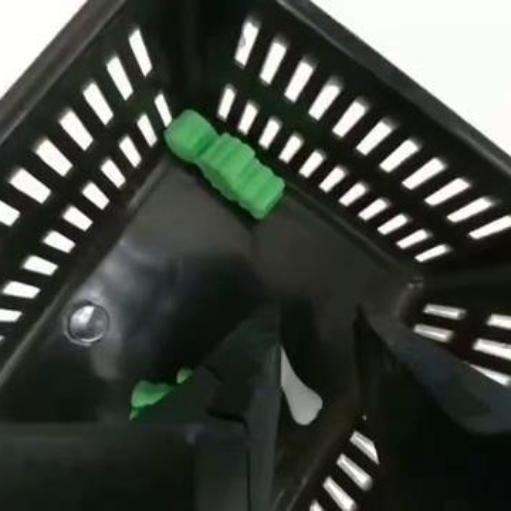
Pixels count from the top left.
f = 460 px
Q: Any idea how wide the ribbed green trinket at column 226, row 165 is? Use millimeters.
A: 14
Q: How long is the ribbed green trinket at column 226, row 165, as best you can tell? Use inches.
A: 1.4
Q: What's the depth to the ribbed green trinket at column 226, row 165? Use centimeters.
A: 12.0
